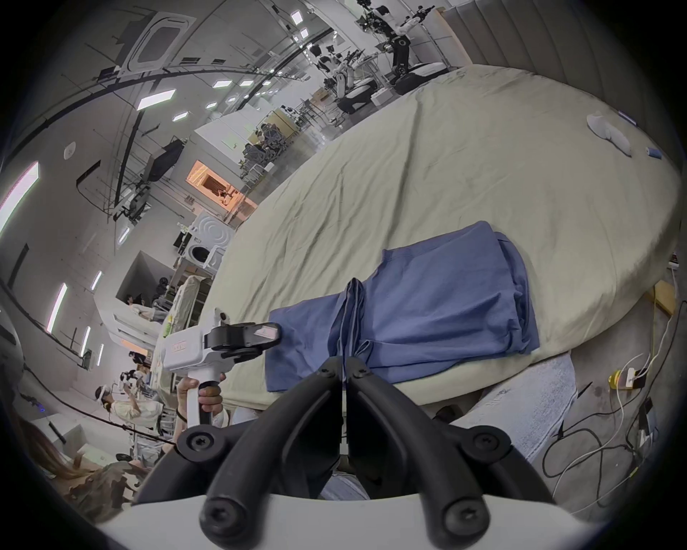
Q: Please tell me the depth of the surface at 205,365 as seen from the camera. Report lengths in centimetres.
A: About 25.7cm
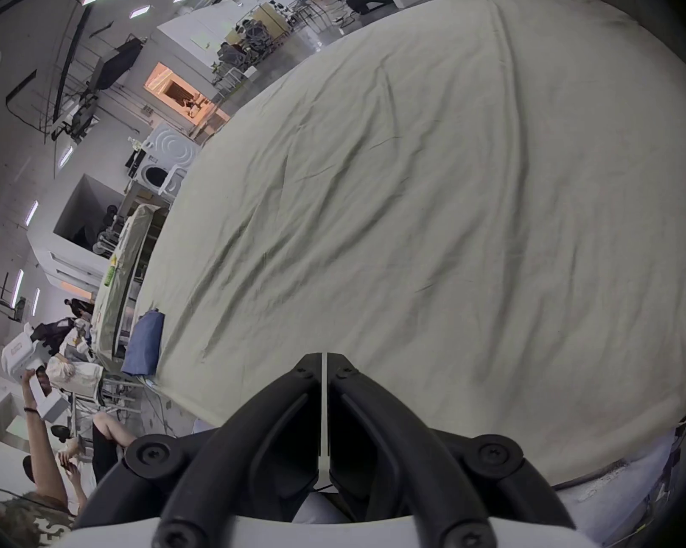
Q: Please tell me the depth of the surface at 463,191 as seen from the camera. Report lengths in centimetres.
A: About 21.0cm
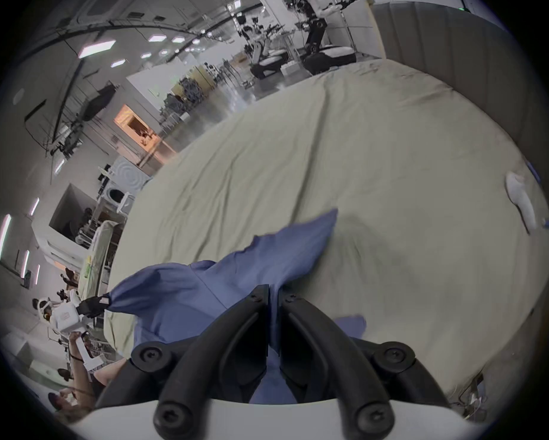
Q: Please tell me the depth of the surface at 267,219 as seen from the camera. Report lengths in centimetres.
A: About 33.9cm
